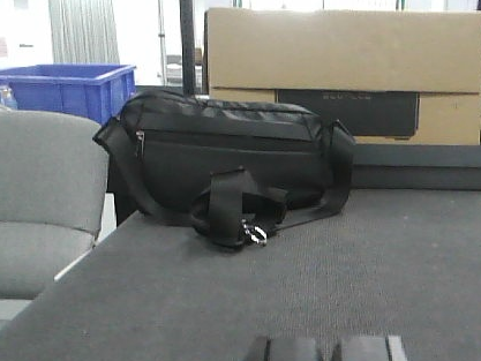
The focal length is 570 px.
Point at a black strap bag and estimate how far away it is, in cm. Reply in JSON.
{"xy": [218, 190], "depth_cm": 66.8}
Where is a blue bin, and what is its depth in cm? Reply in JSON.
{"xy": [92, 92], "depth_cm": 143.7}
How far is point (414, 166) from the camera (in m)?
0.931
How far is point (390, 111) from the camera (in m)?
0.930
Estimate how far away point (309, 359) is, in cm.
9.7
